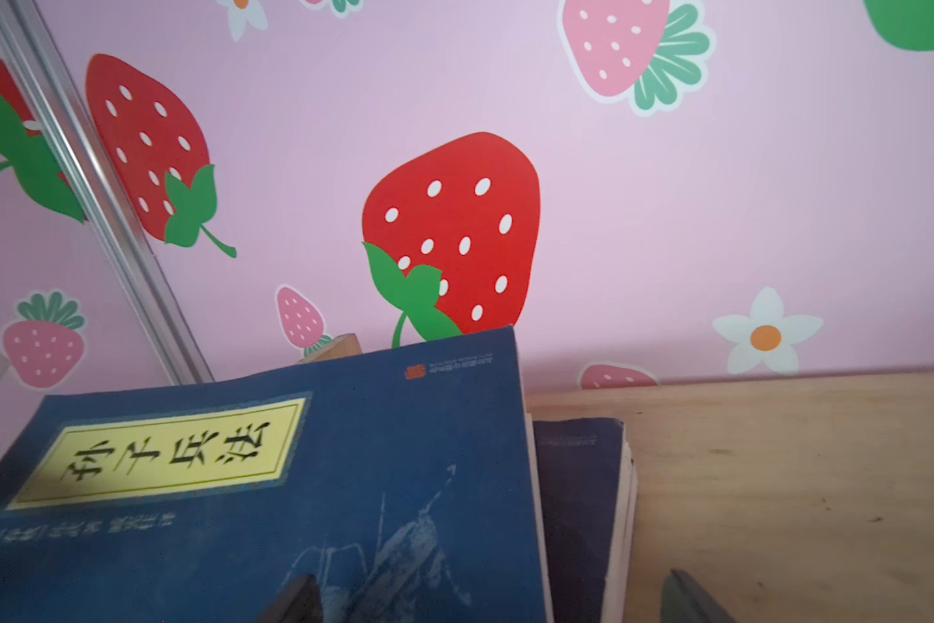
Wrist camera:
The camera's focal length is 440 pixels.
Checking: how far is the navy book located at x=161, y=502 from my camera right now? (in centimetres)
=> 12.7 centimetres.
Camera distance of the yellow label? (in centimetres)
=> 13.9 centimetres.
How much does the yellow label measure along its longest side? (in centimetres)
=> 8.7 centimetres.
